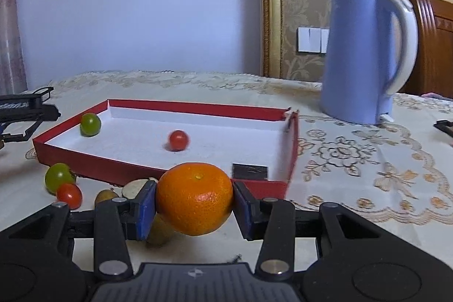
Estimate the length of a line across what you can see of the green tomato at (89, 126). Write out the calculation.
Actual span: about 3.8 cm
Opposite edges: (87, 137), (93, 113)
Apparent span = sqrt((93 - 87)^2 + (137 - 113)^2) = 25 px
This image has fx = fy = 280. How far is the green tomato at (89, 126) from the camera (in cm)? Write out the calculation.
Depth = focal length * actual span / apparent span = 280 * 3.8 / 25 = 42.6 cm
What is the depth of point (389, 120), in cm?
38.0
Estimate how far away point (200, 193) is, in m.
0.121
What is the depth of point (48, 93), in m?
0.653
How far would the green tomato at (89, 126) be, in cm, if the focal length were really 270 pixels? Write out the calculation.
Depth = focal length * actual span / apparent span = 270 * 3.8 / 25 = 41.0 cm
